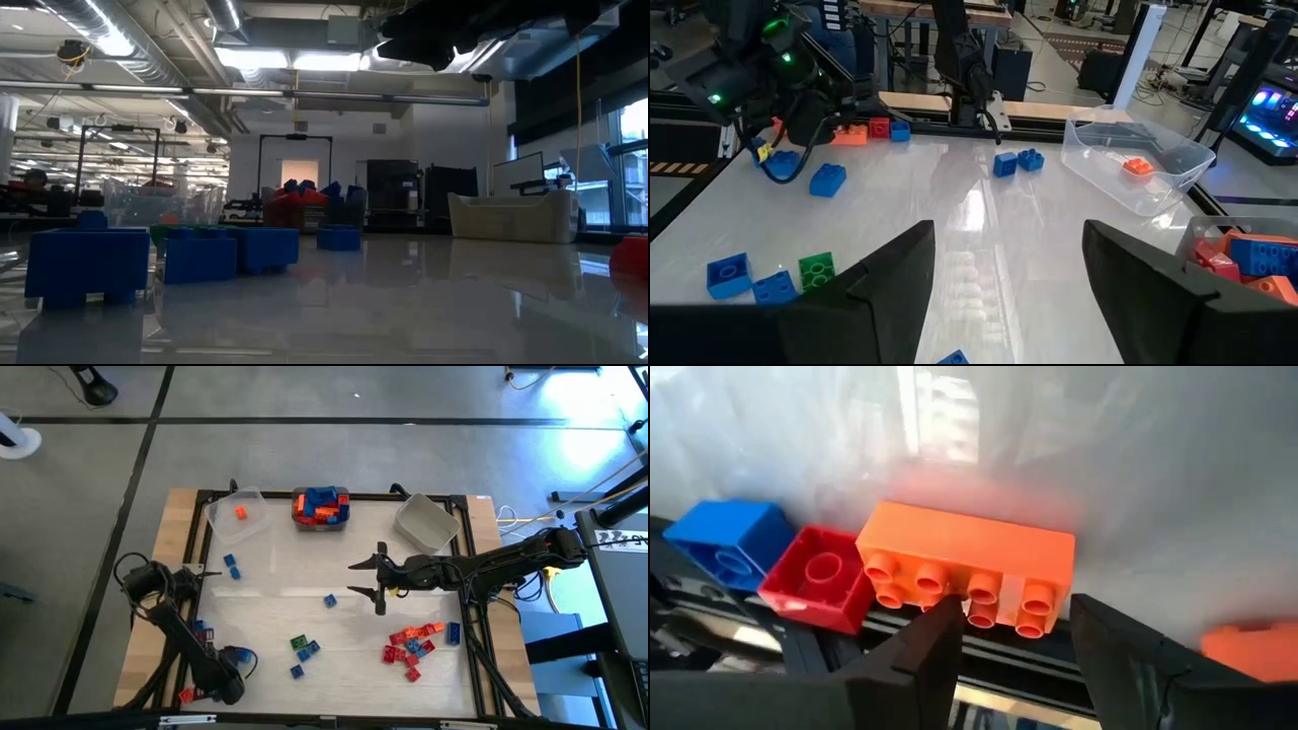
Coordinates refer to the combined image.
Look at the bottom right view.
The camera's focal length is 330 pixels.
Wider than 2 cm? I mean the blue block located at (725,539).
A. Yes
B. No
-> A. Yes
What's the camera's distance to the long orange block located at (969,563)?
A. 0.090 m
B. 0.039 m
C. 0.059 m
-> A. 0.090 m
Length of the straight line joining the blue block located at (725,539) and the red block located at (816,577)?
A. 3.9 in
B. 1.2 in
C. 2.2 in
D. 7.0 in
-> B. 1.2 in
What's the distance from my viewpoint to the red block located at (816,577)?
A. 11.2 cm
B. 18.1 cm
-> A. 11.2 cm
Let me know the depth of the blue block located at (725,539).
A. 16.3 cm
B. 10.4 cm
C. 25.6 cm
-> B. 10.4 cm
